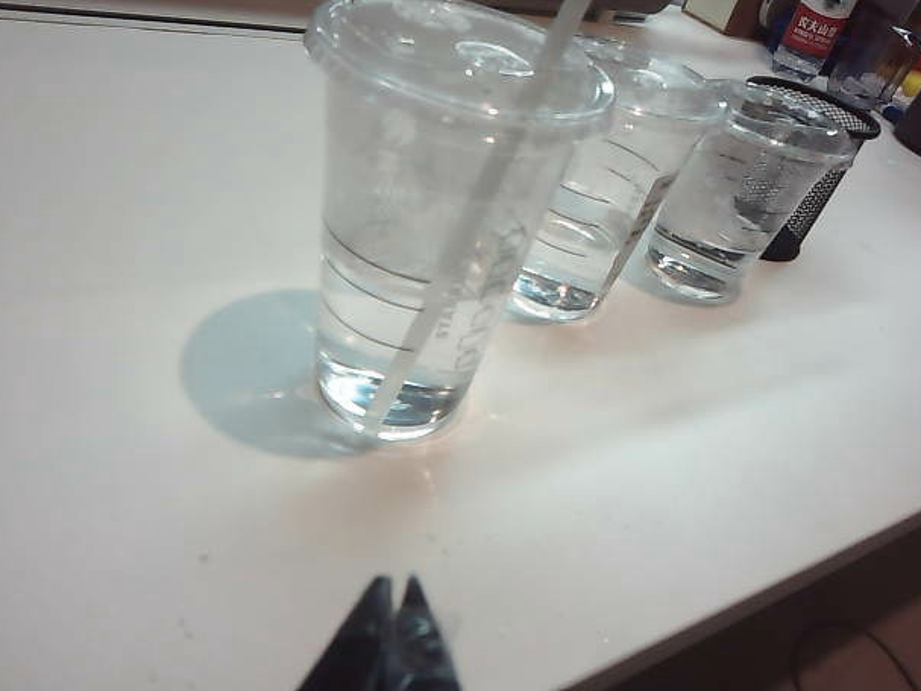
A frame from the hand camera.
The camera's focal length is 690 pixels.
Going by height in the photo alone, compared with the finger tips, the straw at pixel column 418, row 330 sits higher.
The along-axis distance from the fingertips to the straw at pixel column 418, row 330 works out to 158 mm.
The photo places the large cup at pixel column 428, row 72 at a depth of 199 mm.
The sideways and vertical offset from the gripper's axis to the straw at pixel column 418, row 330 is 9 mm left and 45 mm down.
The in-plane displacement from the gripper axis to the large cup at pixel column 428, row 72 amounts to 2 mm left and 47 mm up.
